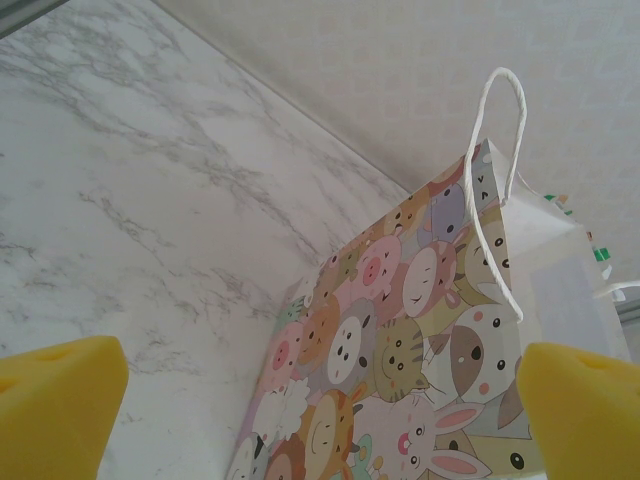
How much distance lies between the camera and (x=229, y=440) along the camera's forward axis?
13.20 inches

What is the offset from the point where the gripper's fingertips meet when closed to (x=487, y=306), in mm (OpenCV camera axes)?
(81, 3, 94)

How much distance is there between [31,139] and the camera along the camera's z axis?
1.159 ft

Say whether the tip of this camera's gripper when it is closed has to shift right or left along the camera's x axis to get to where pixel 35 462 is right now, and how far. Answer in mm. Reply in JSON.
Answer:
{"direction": "left", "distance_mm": 50}

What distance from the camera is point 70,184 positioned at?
0.35m

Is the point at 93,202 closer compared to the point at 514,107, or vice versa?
the point at 93,202

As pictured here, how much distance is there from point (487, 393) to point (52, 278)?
1.063 ft

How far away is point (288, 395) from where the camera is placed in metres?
0.31

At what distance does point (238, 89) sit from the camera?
55.8 cm

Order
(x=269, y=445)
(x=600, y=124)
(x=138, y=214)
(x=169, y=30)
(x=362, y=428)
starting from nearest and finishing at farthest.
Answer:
1. (x=362, y=428)
2. (x=269, y=445)
3. (x=138, y=214)
4. (x=169, y=30)
5. (x=600, y=124)

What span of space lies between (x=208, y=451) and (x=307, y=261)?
23.4cm

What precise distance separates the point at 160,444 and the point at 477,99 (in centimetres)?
58.7

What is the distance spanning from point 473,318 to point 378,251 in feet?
0.41

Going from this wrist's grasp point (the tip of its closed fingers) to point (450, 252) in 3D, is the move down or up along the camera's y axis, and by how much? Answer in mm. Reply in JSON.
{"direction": "up", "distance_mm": 22}

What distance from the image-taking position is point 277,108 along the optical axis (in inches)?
23.35

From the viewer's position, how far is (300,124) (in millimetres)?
609

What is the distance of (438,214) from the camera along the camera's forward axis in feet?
0.88

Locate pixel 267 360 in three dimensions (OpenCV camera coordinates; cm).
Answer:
(-4.9, 11.9, 38.1)

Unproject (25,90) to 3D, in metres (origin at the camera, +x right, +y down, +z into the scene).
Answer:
(-0.282, -0.143, 0.372)

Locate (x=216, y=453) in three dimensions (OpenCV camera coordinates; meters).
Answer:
(-0.085, 0.180, 0.324)

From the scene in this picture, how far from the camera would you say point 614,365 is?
0.08 metres

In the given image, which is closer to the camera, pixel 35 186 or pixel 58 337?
pixel 58 337

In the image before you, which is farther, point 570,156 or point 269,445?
point 570,156

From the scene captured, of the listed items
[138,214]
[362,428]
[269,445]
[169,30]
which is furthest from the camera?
[169,30]

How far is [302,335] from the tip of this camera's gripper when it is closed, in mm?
258

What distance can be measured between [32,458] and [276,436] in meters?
0.25

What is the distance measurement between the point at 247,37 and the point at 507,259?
21.09 inches
